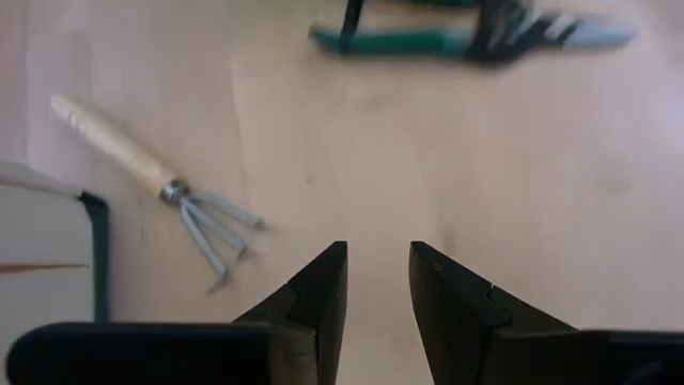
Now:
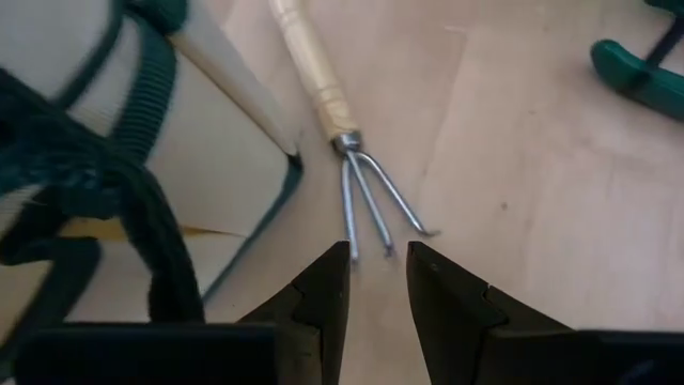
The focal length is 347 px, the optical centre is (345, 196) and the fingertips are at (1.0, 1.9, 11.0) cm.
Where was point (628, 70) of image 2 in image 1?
[335, 40]
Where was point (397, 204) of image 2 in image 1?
[237, 217]
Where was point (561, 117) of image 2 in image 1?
[317, 91]
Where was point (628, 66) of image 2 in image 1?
[333, 38]
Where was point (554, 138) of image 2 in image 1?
[320, 109]
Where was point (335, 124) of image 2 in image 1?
[155, 183]
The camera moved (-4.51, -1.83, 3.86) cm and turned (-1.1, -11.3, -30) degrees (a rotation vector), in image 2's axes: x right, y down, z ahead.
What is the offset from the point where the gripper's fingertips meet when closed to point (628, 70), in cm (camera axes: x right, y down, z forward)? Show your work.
In image 1: (335, 40)
Lens distortion: small
Without the rotation = (335, 40) rotated by (1.1, 11.3, 30) degrees = (487, 61)
Disparity in x = 487 - 628 = -141 px
Pixels from centre = 487 - 345 = 142 px
Depth = (focal length * move right - pixels from centre * move ahead) / disparity = (347 * (-4.51) - 142 * 3.86) / (-141) = (-1564.97 - 548.12) / (-141) = -2113.09 / (-141) = 15.0 cm
Right of the camera ~ 12.4 cm
Down from the camera ~ -5.5 cm
From the fingertips = (right, down, depth) - fingertips = (12.4, -5.5, 15.0) - (1.0, 1.9, 11.0) = (11.4, -7.4, 4.0) cm
Between the fingers? no
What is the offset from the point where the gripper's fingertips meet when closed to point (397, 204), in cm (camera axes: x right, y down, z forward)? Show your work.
In image 1: (237, 217)
Lens distortion: small
Without the rotation = (237, 217) rotated by (1.1, 11.3, 30) degrees = (311, 172)
Disparity in x = 311 - 397 = -86 px
Pixels from centre = 311 - 345 = -34 px
Depth = (focal length * move right - pixels from centre * move ahead) / disparity = (347 * (-4.51) - (-34) * 3.86) / (-86) = (-1564.97 - (-131.24)) / (-86) = -1433.73 / (-86) = 16.7 cm
Right of the camera = (x - centre x) * depth / focal length = (397 - 345) * 16.7 / 347 = 2.5 cm
Down from the camera = (y - centre y) * depth / focal length = (204 - 196) * 16.7 / 347 = 0.4 cm
From the fingertips = (right, down, depth) - fingertips = (2.5, 0.4, 16.7) - (1.0, 1.9, 11.0) = (1.5, -1.5, 5.7) cm
Between the fingers? no
